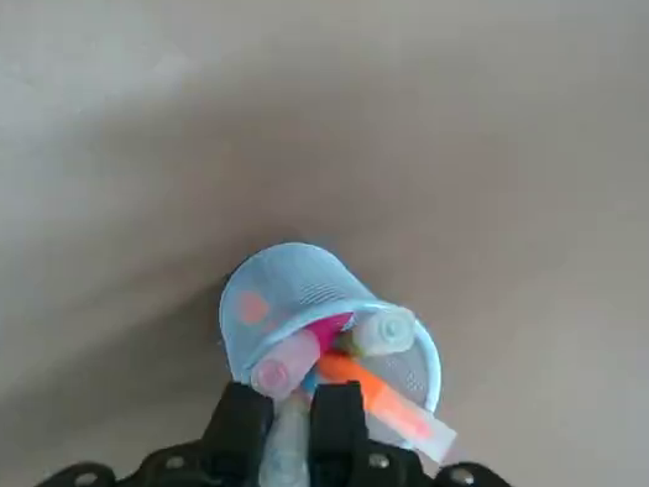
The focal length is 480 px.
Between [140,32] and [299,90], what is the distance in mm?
80

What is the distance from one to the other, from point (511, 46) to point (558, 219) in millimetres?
119

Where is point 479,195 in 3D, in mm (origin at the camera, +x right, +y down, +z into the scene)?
(97, -30, 300)

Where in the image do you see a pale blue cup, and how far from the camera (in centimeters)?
[294, 294], 20.2 centimeters

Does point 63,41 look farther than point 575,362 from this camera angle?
No

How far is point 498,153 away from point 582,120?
0.213 feet

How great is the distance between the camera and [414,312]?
308mm

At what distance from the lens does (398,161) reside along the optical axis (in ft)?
0.910

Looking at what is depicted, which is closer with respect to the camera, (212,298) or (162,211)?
(162,211)

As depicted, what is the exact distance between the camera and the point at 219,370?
278 mm

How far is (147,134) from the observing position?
0.234m

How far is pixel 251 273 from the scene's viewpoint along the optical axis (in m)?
0.250

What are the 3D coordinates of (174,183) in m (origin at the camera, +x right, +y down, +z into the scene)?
(-0.076, -0.030, 0.244)

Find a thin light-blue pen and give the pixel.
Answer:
[284,459]

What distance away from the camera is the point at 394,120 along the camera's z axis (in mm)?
270

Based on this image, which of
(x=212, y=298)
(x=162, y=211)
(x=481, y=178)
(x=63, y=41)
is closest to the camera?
(x=63, y=41)

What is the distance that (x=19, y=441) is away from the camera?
9.96 inches

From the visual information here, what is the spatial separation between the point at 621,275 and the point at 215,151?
1.006 feet

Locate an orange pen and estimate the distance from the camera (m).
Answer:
[377,402], 0.208 m

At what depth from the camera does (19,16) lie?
0.677 ft
